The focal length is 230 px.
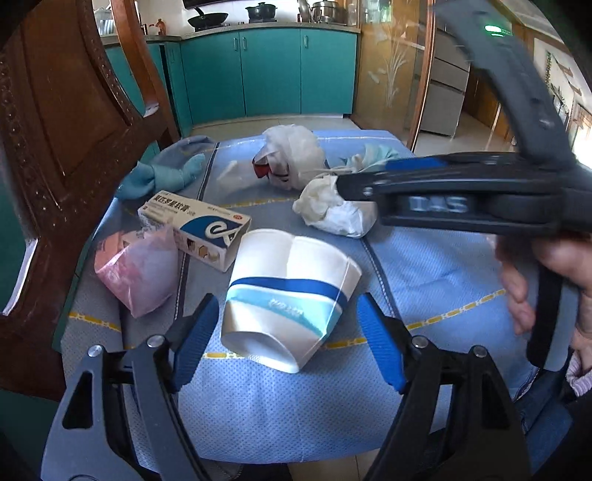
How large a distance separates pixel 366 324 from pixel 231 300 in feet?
0.237

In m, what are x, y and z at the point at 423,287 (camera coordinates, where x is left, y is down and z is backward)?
(-0.113, 0.041, -0.162)

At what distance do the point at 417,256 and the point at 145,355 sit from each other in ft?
0.686

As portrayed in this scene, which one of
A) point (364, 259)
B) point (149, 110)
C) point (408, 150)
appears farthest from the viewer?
point (408, 150)

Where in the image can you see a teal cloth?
(163, 178)

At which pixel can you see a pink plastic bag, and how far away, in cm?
(137, 270), 12.2 cm

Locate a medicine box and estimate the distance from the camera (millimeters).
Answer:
[196, 229], 189 millimeters

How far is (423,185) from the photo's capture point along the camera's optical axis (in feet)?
0.238

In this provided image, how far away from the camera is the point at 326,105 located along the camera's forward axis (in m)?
1.540

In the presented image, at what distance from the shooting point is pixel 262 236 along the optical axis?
16.2cm

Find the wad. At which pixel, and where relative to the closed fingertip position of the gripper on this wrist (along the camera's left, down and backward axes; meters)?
(329, 211), offset (-0.035, -0.056, -0.053)

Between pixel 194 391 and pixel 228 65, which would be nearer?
pixel 194 391

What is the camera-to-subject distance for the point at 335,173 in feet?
0.727

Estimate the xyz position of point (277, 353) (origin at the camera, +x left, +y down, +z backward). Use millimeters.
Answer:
(6, 64, -114)

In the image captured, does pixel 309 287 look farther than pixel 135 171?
No

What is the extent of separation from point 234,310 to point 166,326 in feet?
0.261

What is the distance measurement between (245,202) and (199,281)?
0.102 meters

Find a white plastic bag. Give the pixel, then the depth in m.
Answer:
(292,155), 0.212 m

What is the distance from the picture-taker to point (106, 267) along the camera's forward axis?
0.363 feet

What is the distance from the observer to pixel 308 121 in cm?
154.8

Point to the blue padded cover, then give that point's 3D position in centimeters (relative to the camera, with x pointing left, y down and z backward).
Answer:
[444, 274], at (-13.9, 3.3, -16.6)

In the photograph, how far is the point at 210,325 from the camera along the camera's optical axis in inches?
4.02

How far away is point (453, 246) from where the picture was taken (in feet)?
0.606
